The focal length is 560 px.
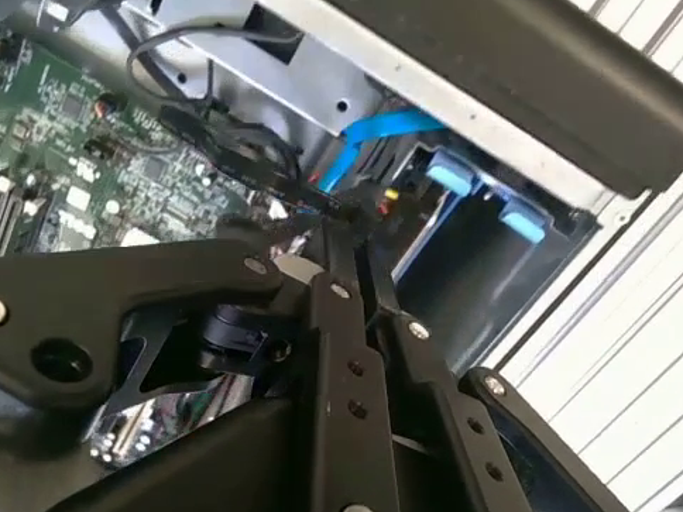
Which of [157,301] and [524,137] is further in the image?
[524,137]

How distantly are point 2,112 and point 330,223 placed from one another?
11.30 inches

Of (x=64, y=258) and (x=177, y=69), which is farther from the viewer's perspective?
(x=177, y=69)

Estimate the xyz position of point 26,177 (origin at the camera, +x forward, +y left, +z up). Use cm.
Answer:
(35.5, 20.3, 5.1)

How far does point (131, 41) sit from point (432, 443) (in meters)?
0.314

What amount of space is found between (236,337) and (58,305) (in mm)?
38

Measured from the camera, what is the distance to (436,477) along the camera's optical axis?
88 mm

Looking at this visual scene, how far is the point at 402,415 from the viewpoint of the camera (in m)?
0.108

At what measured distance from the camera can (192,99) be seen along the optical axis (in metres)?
0.333

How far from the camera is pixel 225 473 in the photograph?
71 mm

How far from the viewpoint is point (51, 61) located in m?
0.330

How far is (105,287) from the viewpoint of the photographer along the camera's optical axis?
84 millimetres

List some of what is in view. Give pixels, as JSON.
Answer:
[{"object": "blue wire", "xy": [377, 129]}]

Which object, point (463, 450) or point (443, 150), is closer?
point (463, 450)

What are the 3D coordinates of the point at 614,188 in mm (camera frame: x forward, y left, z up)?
(183, -88, 22)

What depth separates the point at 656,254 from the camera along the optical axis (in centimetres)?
36.3

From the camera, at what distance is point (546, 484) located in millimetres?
101

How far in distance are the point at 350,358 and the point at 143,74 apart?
0.300 metres
